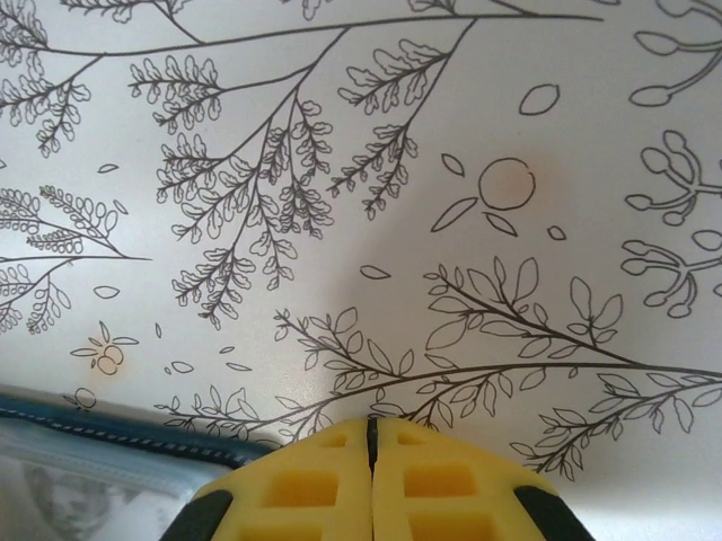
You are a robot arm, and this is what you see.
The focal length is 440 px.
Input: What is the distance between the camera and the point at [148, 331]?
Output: 9.8 centimeters
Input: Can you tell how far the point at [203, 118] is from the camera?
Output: 8.2 centimeters
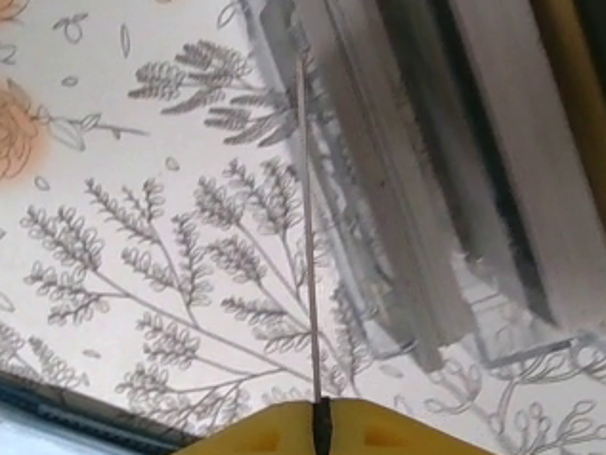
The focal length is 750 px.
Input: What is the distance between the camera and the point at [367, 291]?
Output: 21.0 centimeters
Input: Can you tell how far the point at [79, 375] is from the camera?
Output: 22.1 centimeters
